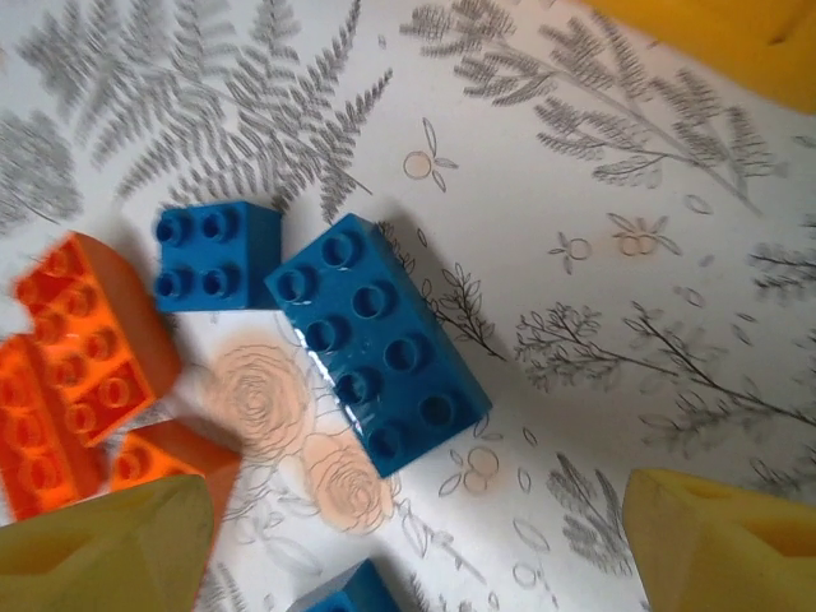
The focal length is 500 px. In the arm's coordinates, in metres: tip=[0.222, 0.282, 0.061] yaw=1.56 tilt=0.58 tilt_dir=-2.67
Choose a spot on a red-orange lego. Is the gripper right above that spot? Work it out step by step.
Red-orange lego: at (100, 332)
Going straight down, the gripper lands at: (467, 441)
Gap right in the picture ≈ -0.112 m
Gap up in the picture ≈ 0.033 m
Picture right, in the arm's axes = (cos(yaw), sin(yaw)) = (cos(1.56), sin(1.56)) = (0.011, 1.000)
Picture up, in the arm's axes = (-sin(yaw), cos(yaw)) = (-1.000, 0.011)
Move = gap right × picture right + gap up × picture up = -0.112 × (0.011, 1.000) + 0.033 × (-1.000, 0.011) = (-0.034, -0.112) m
Goal = tip + move = (0.222, 0.282) + (-0.034, -0.112) = (0.188, 0.170) m
Distance to move = √((-0.034)² + (-0.112)²) = 0.117 m
Lined up (within 0.02 m)? 0.117 ≥ 0.02, so no
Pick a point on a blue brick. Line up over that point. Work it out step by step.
Blue brick: at (406, 389)
Going straight down, the gripper lands at: (467, 441)
Gap right in the picture ≈ -0.012 m
Gap up in the picture ≈ 0.016 m
Picture right, in the arm's axes = (cos(yaw), sin(yaw)) = (cos(1.56), sin(1.56)) = (0.011, 1.000)
Picture up, in the arm's axes = (-sin(yaw), cos(yaw)) = (-1.000, 0.011)
Move = gap right × picture right + gap up × picture up = -0.012 × (0.011, 1.000) + 0.016 × (-1.000, 0.011) = (-0.016, -0.012) m
Goal = tip + move = (0.222, 0.282) + (-0.016, -0.012) = (0.206, 0.270) m
Distance to move = √((-0.016)² + (-0.012)²) = 0.02000 m
Already lined up (within 0.02 m)? 0.02000 ≥ 0.02, so no
